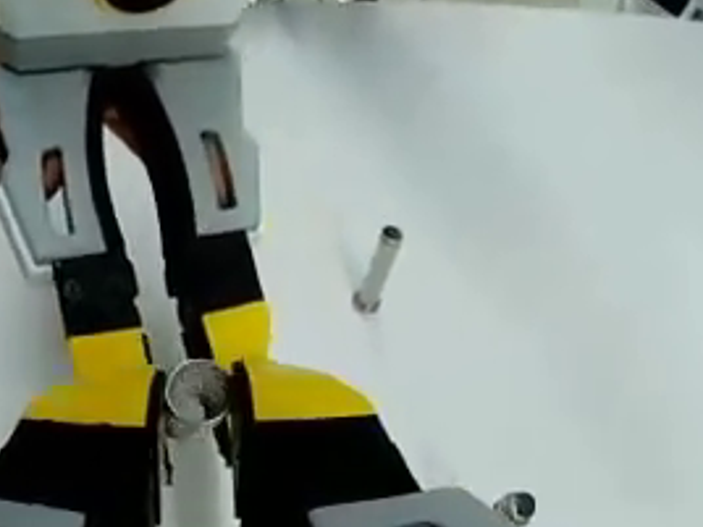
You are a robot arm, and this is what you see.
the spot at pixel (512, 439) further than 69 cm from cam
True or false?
false
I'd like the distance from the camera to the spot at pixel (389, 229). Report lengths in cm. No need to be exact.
29 cm
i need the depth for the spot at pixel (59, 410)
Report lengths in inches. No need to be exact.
3 in
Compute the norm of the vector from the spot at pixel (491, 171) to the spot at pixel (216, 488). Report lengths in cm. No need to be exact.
31 cm
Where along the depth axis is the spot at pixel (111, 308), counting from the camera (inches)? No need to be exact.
6 in
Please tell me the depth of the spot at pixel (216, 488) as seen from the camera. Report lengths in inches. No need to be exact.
9 in
